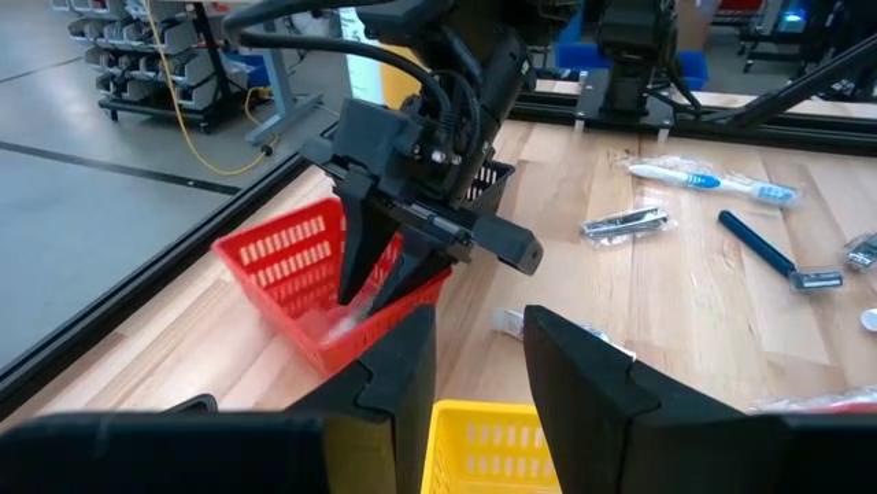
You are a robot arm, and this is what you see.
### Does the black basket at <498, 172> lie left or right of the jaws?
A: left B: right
B: right

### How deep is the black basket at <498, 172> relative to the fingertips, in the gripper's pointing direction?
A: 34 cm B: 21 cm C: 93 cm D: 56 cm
A: 34 cm

